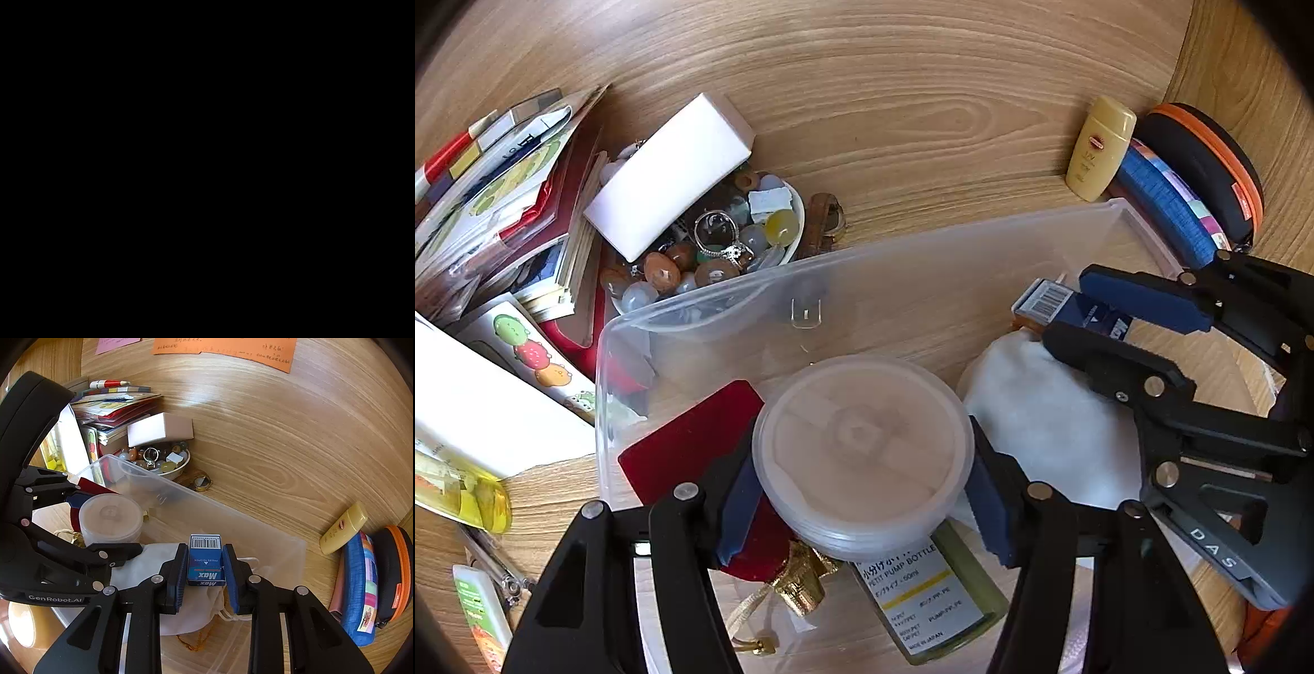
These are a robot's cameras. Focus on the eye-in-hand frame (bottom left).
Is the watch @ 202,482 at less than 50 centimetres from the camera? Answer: yes
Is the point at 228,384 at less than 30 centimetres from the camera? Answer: yes
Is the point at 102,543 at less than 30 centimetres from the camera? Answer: yes
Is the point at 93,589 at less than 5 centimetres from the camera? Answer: no
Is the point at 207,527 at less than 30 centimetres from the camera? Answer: yes
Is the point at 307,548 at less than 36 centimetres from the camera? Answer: yes
